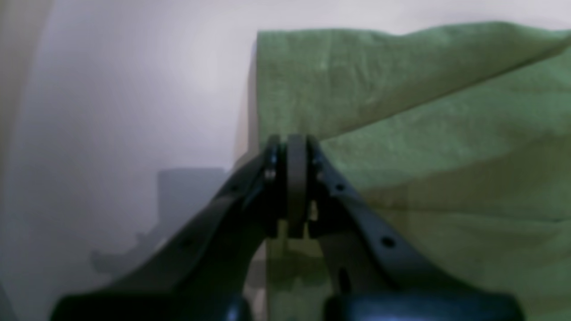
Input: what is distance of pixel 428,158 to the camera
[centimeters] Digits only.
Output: 14.5
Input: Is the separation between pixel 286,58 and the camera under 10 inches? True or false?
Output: true
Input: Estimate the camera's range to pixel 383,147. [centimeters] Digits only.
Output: 14.6
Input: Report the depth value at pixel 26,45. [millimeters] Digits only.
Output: 158
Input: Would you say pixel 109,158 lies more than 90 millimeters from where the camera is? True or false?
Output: true
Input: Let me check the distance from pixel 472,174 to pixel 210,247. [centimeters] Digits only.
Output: 15.6
